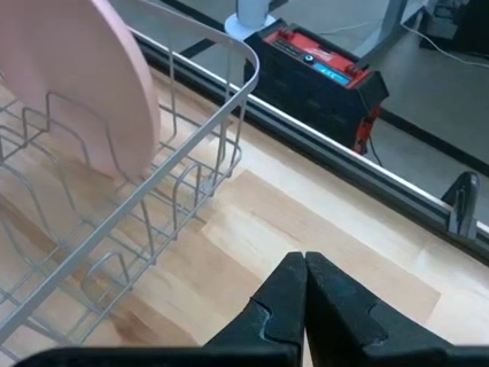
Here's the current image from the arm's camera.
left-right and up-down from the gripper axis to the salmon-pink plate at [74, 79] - Left by 16.6 centimetres, up by 4.4 centimetres.
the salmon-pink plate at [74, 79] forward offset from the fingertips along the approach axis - 20.0 centimetres.
